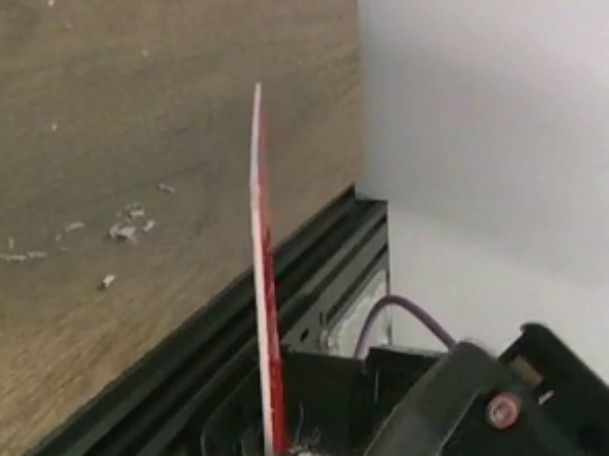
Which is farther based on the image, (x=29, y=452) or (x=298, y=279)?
(x=298, y=279)

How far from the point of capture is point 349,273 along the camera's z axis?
0.692m

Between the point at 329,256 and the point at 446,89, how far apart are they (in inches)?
8.26

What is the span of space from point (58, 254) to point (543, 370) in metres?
0.205

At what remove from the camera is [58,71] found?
1.061 ft

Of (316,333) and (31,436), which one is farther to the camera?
(316,333)

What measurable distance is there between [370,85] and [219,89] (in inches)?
12.86

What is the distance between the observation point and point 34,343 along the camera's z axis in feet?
1.043

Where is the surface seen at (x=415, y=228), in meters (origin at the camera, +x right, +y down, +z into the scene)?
(0.107, 0.000, 0.793)

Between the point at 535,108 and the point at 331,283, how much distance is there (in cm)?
24.9

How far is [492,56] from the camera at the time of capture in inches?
28.35

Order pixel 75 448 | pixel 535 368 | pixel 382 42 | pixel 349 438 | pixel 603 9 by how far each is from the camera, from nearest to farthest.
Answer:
1. pixel 535 368
2. pixel 75 448
3. pixel 349 438
4. pixel 603 9
5. pixel 382 42

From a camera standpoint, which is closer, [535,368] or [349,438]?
[535,368]

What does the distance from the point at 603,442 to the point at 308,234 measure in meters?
0.440

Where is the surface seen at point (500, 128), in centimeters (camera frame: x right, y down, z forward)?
(17.6, -9.0, 73.8)

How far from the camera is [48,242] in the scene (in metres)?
0.323

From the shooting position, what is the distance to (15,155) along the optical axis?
303 mm

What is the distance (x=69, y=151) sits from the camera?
333mm

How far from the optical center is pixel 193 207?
17.19 inches

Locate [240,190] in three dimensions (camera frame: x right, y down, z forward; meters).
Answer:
(-0.039, -0.023, 0.493)

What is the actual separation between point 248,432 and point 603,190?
412 millimetres

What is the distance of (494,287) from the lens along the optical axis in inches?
31.05

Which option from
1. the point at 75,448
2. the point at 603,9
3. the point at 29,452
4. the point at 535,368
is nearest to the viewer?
the point at 535,368
